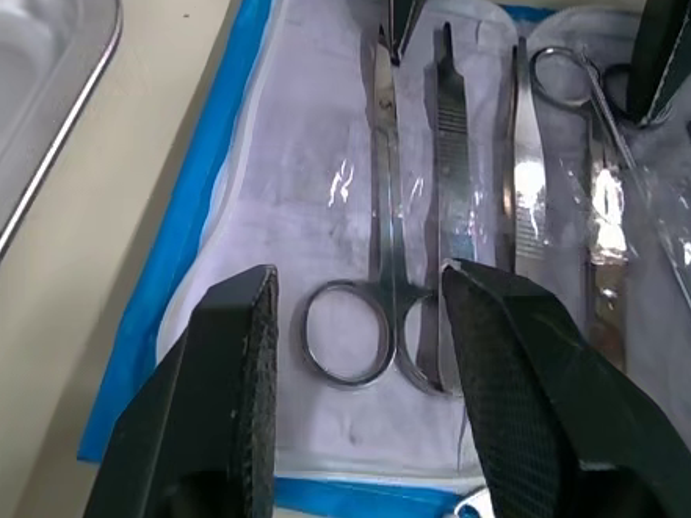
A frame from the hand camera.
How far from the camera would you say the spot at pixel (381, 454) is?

137 mm.

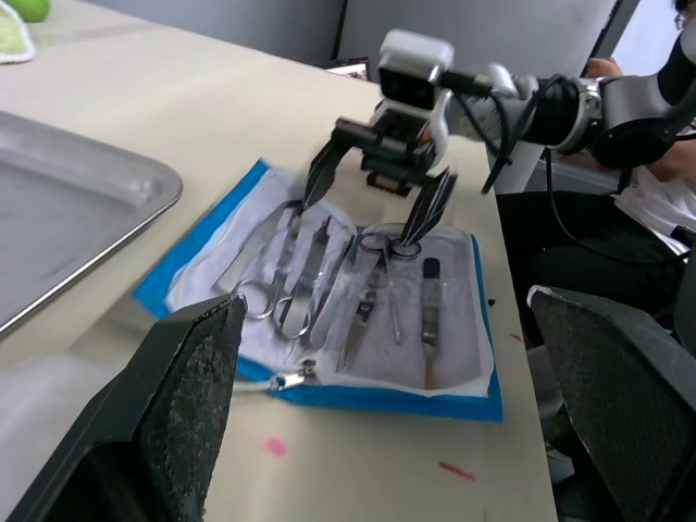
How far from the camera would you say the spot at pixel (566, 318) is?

87 mm.

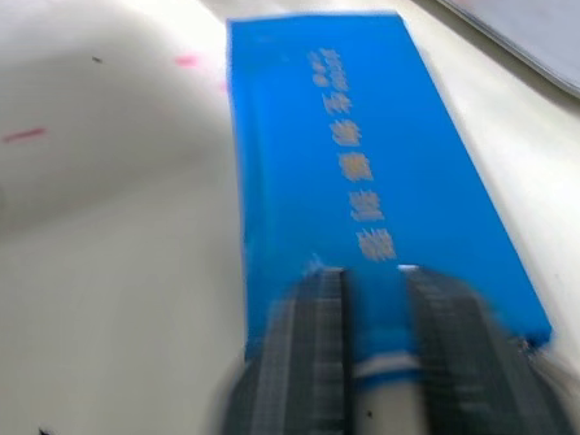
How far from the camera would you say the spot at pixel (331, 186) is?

126 mm.

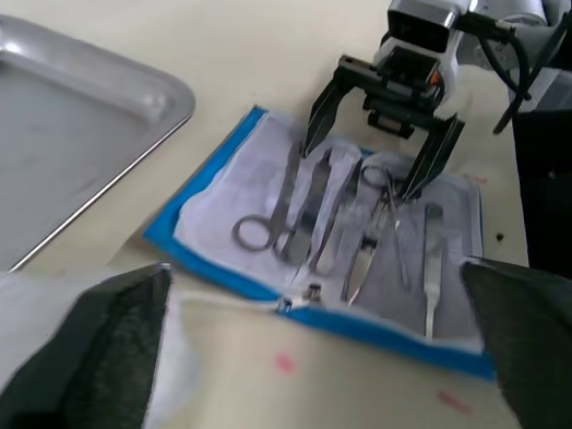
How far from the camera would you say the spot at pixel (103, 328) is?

66 mm.

